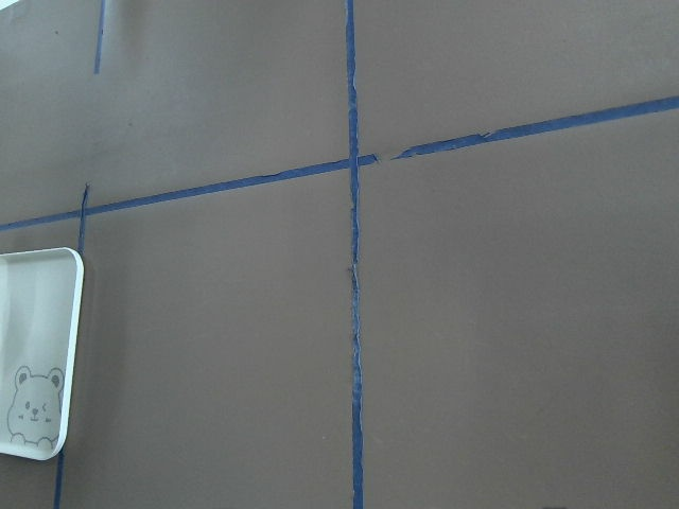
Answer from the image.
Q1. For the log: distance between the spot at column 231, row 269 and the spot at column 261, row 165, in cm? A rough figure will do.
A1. 12 cm

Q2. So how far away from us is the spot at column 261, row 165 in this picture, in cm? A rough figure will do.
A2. 54 cm

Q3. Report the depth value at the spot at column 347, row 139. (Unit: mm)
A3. 501 mm

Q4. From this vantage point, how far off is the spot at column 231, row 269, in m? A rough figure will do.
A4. 0.54 m

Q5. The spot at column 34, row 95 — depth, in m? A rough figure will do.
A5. 0.76 m

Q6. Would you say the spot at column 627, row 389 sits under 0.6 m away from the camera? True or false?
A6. true

